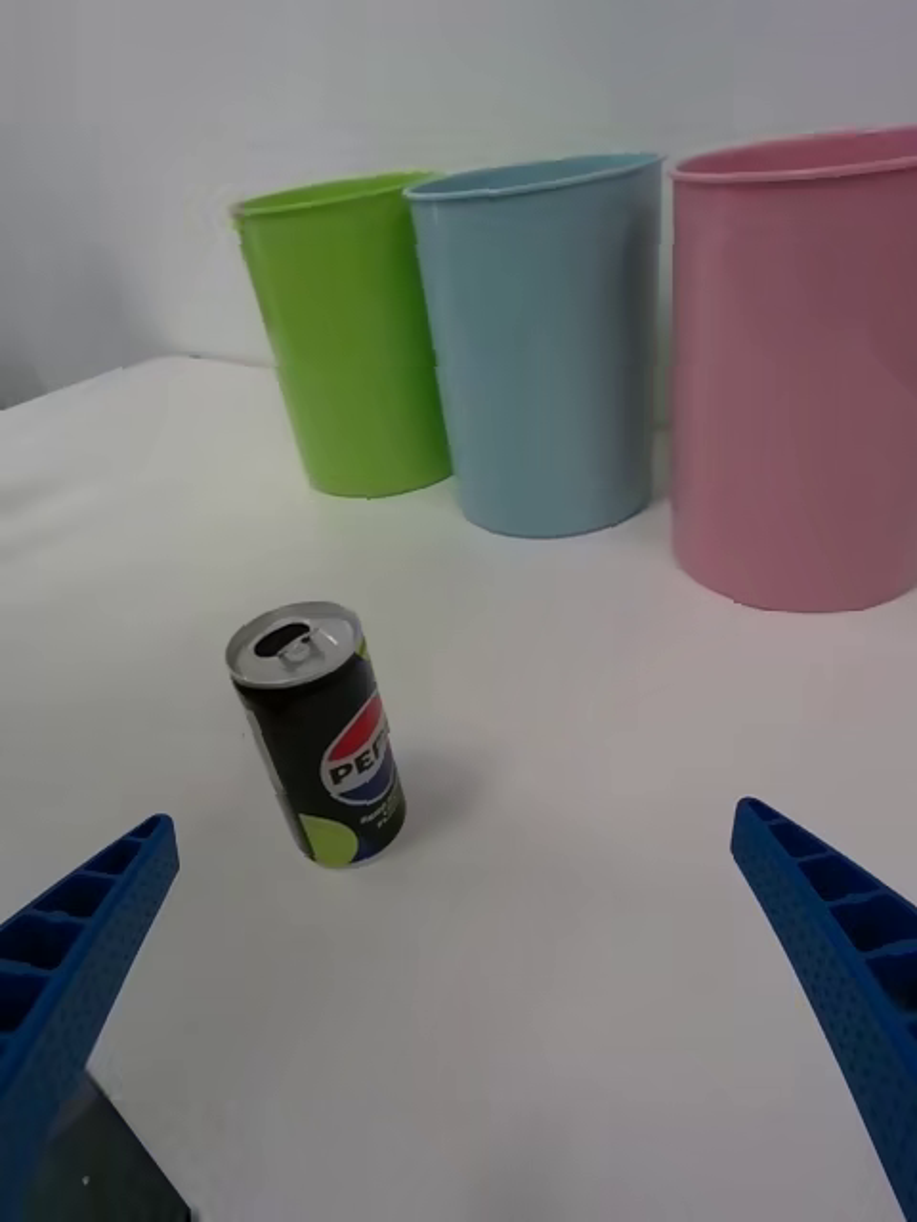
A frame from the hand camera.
> How long do you think the aluminum can @ (319, 736) is? Answer in a sentence.
The longest visible dimension of the aluminum can @ (319, 736) is 4.4 in.
> open gripper how much for the aluminum can @ (319, 736)? Answer in a sentence.
The aluminum can @ (319, 736) is approximately 2.0 in in width.
